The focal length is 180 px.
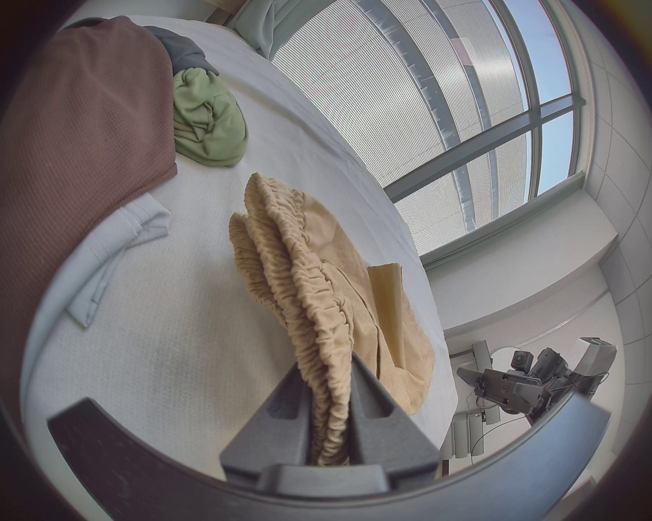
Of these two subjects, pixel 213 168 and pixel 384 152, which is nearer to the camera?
pixel 213 168

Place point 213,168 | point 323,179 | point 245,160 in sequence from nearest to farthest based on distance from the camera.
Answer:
point 213,168 → point 245,160 → point 323,179

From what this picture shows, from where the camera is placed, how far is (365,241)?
1.222ft

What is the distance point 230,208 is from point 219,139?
0.228 feet

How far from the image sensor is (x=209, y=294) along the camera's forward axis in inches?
4.13

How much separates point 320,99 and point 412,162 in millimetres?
840

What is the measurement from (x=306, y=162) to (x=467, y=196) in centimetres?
174.4

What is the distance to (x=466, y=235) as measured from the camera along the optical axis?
1579mm

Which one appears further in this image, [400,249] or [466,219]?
[466,219]

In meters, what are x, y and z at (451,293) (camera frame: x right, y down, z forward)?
(1.374, 0.362, 1.663)

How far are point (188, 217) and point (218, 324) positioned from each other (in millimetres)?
82

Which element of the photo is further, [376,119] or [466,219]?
[466,219]

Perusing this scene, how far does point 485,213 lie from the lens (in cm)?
144.1

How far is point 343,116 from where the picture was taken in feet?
2.958

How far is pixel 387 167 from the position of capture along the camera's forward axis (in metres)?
1.236

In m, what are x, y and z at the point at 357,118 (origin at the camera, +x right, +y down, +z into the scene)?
(0.198, -0.899, 0.918)

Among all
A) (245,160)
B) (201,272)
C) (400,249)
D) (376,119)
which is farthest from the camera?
(376,119)

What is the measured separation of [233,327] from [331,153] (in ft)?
1.714

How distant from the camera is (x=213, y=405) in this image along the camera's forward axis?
7.5cm

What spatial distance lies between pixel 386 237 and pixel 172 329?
1.827 feet

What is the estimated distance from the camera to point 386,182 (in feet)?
4.453

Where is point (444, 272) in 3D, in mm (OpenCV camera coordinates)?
(1357, 130, 1788)

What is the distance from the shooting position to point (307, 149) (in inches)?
13.16
